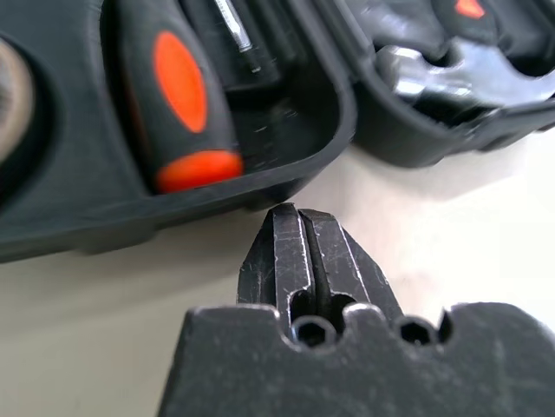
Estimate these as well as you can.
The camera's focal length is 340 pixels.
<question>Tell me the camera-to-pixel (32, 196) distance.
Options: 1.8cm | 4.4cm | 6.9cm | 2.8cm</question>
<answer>6.9cm</answer>
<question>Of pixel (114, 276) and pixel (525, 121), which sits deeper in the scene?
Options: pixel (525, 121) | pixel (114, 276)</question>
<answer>pixel (525, 121)</answer>
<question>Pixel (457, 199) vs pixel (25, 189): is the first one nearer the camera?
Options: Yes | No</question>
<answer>No</answer>
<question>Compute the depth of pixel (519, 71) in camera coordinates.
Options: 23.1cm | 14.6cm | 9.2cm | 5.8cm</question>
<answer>14.6cm</answer>
